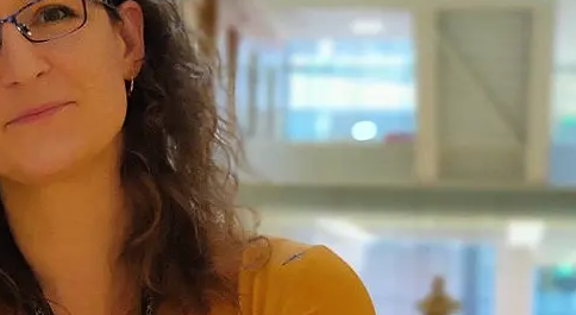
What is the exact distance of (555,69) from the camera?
48.5 feet

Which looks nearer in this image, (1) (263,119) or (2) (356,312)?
(2) (356,312)

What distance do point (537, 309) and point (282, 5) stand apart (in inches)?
348

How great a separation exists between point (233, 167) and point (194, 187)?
0.20 m

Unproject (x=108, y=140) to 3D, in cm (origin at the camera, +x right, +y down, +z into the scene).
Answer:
(-21, -2, 161)

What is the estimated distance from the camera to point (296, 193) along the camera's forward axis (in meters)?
15.9

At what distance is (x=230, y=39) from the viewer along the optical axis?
42.8 feet

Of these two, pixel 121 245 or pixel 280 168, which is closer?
pixel 121 245

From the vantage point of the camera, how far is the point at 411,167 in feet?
51.5

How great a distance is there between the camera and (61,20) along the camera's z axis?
160 cm

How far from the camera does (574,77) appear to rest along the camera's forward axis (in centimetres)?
1523

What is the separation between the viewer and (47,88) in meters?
1.55

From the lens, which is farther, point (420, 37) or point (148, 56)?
point (420, 37)

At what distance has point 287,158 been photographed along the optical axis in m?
15.4

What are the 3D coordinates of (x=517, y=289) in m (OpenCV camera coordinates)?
(3.20, 1.86, 19.30)

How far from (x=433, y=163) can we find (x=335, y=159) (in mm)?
1112

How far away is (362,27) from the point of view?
48.7ft

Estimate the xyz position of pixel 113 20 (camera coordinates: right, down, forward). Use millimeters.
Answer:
(-216, -170, 1675)

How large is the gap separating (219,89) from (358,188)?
14161mm

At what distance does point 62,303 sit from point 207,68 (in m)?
0.41

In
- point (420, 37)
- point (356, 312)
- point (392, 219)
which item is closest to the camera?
point (356, 312)

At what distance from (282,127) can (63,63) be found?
538 inches

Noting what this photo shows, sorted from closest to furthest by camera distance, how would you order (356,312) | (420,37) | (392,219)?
1. (356,312)
2. (420,37)
3. (392,219)
